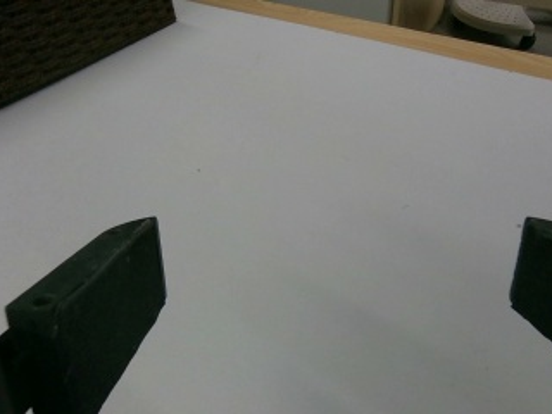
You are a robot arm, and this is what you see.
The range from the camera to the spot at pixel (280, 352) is 19.5 centimeters.
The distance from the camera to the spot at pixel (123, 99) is 39.3 centimeters.
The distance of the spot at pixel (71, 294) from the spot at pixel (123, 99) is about 37.2 centimeters.
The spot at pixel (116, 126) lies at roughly 36.0 centimeters from the camera.
